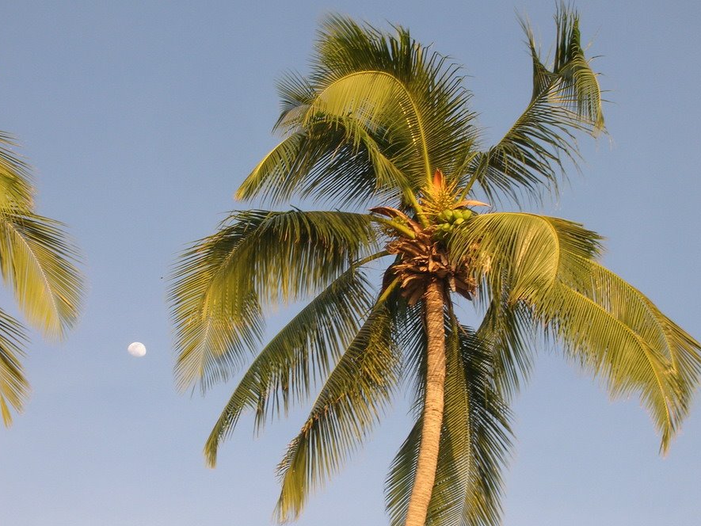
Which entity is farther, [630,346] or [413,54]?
[413,54]

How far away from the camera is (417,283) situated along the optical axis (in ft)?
44.7

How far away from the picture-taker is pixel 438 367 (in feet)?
43.9

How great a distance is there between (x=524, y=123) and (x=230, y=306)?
4263 mm

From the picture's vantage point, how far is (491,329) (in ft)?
47.9

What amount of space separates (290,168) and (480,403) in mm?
3769

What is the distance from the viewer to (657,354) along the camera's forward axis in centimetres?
1241

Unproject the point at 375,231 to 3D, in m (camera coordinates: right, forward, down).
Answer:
(0.29, 13.98, -0.38)

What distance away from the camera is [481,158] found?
14491 mm

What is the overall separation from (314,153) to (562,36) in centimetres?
334

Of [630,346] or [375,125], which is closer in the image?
[630,346]

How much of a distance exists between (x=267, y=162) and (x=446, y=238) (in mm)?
2281

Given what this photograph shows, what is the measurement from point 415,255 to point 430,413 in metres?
1.83

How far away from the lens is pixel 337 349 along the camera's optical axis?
14252 mm

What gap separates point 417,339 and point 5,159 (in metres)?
5.46

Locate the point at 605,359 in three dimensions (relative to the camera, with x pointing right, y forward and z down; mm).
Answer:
(2702, 12320, 1019)

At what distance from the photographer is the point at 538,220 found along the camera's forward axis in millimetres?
12511

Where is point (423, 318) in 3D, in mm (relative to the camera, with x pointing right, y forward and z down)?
(882, 14087, 676)

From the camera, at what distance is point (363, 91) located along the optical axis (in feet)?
46.9

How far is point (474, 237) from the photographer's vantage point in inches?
507

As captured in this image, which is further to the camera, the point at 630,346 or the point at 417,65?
the point at 417,65
